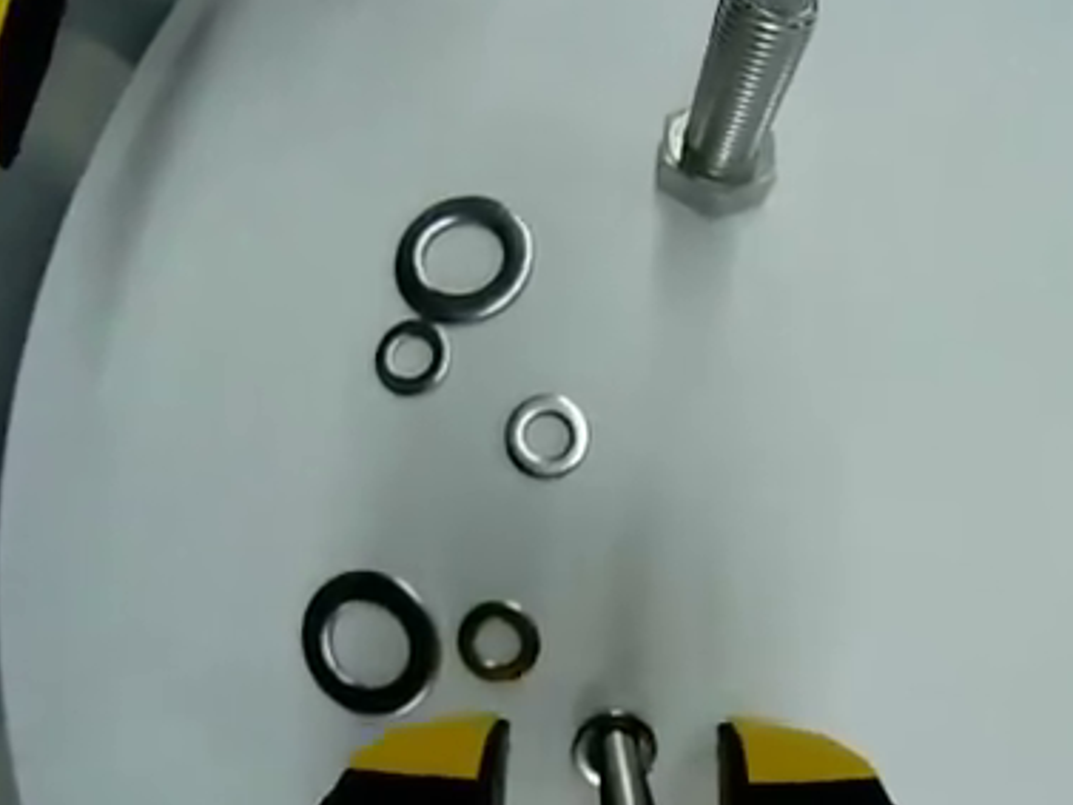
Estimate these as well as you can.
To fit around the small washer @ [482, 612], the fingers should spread 1.9 centimeters.
